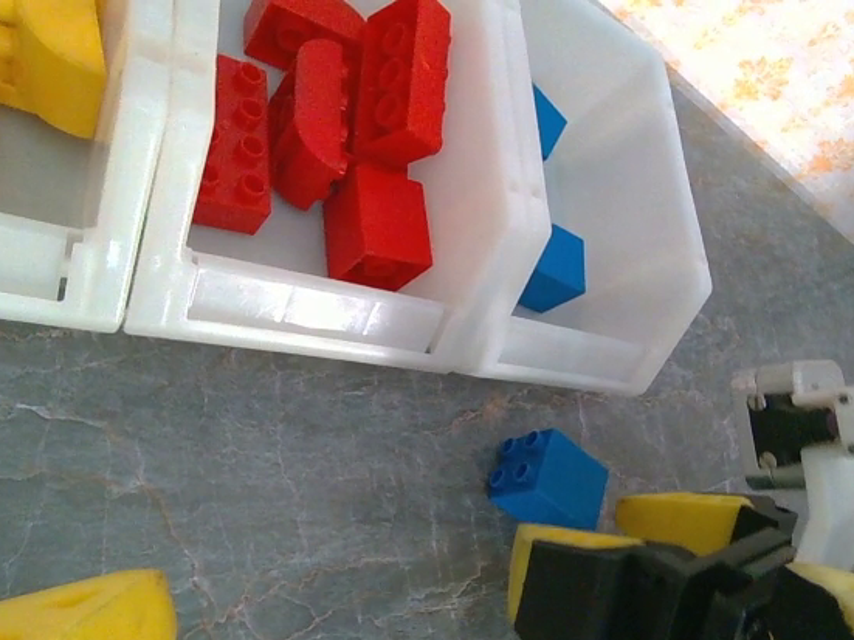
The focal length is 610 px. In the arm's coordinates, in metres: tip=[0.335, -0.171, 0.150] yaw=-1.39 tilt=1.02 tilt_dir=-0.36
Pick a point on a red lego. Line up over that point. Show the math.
Red lego: pixel (378, 247)
Going straight down, the gripper lands at: (199, 603)
Error right in the image ≈ 0.038 m
Error up in the image ≈ 0.127 m
Image right, in the arm's axes = (cos(yaw), sin(yaw)) = (cos(-1.39), sin(-1.39)) = (0.180, -0.984)
Image up, in the arm's axes = (-sin(yaw), cos(yaw)) = (0.984, 0.180)
Move = error right × image right + error up × image up = 0.038 × (0.180, -0.984) + 0.127 × (0.984, 0.180) = (0.132, -0.015) m
Goal = tip + move = (0.335, -0.171) + (0.132, -0.015) = (0.467, -0.186) m
Distance to move = √(0.132² + (-0.015)²) = 0.133 m
Lined up before the move (within 0.02 m)? 0.133 ≥ 0.02, so no
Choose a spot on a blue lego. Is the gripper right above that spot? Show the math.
Blue lego: pixel (547, 481)
Going straight down, the gripper lands at: (199, 603)
Error right in the image ≈ 0.126 m
Error up in the image ≈ 0.048 m
Image right, in the arm's axes = (cos(yaw), sin(yaw)) = (cos(-1.39), sin(-1.39)) = (0.180, -0.984)
Image up, in the arm's axes = (-sin(yaw), cos(yaw)) = (0.984, 0.180)
Move = error right × image right + error up × image up = 0.126 × (0.180, -0.984) + 0.048 × (0.984, 0.180) = (0.070, -0.115) m
Goal = tip + move = (0.335, -0.171) + (0.070, -0.115) = (0.405, -0.286) m
Distance to move = √(0.070² + (-0.115)²) = 0.135 m
Lined up (within 0.02 m)? 0.135 ≥ 0.02, so no
